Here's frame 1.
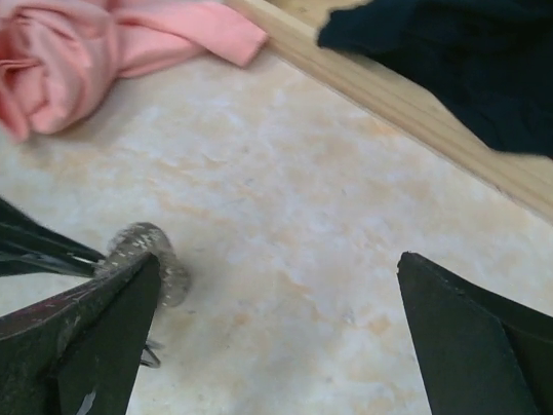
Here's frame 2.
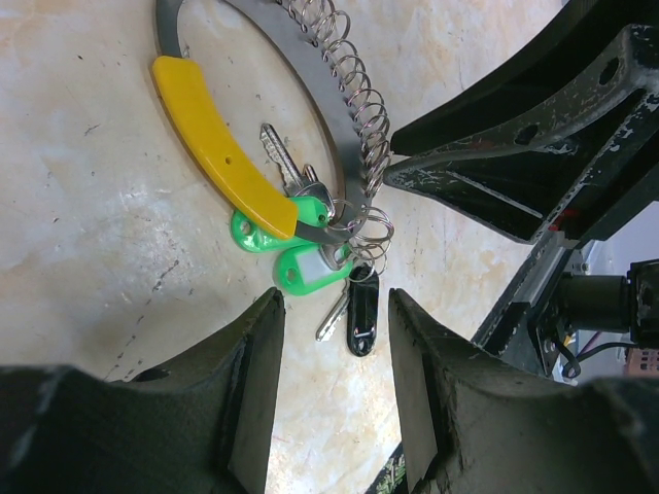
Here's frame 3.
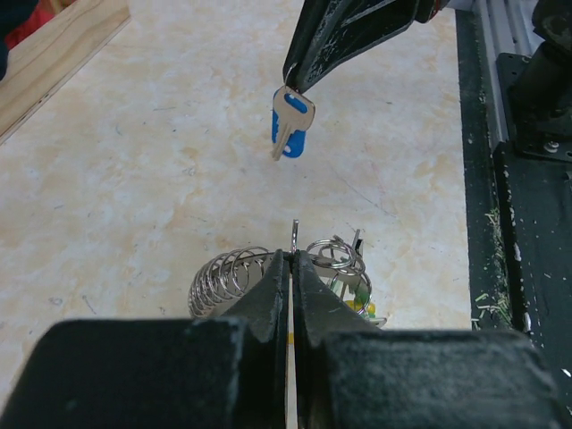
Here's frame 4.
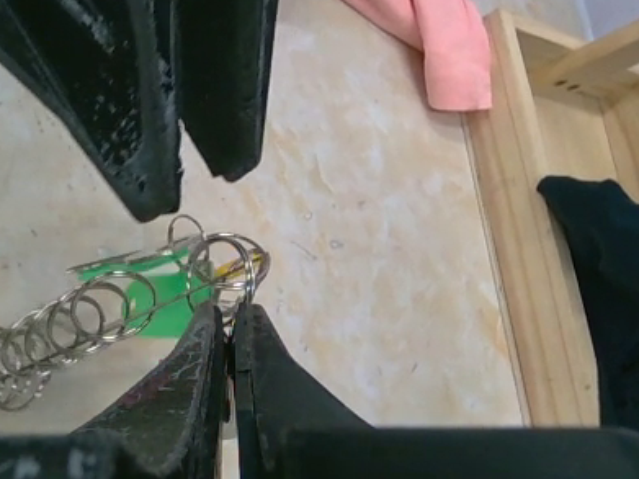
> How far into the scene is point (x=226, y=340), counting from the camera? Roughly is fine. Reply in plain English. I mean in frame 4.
12 cm, roughly.
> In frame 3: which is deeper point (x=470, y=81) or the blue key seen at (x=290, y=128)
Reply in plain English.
Looks like point (x=470, y=81).
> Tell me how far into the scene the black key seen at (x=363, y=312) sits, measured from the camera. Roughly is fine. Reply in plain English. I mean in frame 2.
21 cm, roughly.
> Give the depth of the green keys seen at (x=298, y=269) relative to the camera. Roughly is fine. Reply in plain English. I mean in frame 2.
It's roughly 18 cm from the lens.
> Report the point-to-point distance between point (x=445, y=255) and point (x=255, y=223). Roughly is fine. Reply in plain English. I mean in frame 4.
About 16 cm apart.
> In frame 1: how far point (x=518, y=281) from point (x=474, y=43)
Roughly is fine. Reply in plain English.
Close to 22 cm.
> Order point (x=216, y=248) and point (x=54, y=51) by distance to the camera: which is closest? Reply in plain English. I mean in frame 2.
point (x=54, y=51)
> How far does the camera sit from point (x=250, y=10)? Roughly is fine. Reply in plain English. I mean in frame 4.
About 13 cm.
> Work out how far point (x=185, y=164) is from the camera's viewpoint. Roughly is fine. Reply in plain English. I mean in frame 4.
Its depth is about 33 cm.
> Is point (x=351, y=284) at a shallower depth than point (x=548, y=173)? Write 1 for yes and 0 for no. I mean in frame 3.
1
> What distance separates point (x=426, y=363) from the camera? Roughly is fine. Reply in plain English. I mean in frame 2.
It's about 9 cm away.
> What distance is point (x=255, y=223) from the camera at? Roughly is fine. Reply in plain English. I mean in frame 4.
Around 35 cm.
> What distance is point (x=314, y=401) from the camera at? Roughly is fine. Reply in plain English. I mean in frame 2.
Maybe 19 cm.
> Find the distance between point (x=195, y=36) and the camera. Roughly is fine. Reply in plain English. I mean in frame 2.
Somewhere near 15 cm.
